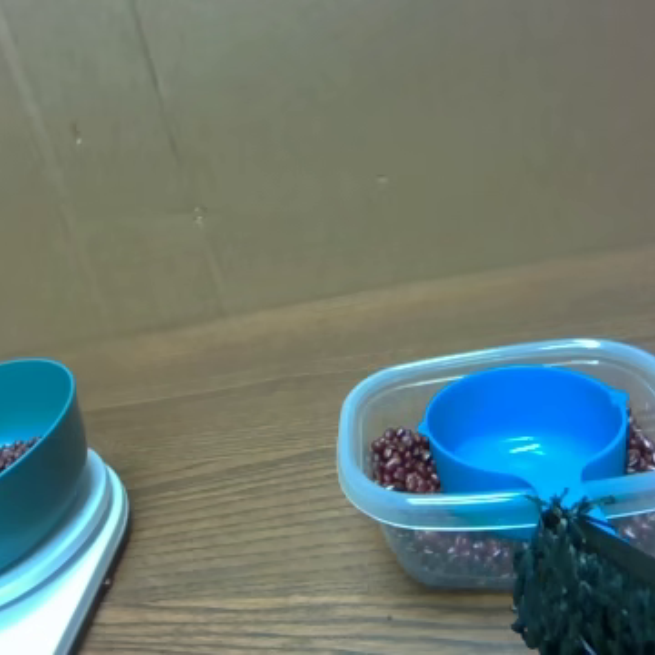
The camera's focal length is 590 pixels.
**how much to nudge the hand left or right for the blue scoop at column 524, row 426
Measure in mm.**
147 right

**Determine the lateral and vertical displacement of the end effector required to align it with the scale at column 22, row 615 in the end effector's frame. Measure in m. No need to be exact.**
0.12 left; 0.20 down

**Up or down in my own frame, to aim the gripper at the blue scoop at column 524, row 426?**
down

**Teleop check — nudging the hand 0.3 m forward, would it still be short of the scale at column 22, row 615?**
No

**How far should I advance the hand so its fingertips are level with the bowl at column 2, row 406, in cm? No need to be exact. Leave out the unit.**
29

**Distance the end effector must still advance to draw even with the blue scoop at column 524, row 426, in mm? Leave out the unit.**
191

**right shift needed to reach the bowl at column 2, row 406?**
No

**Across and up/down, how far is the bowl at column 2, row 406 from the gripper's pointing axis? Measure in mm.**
178 left; 160 down

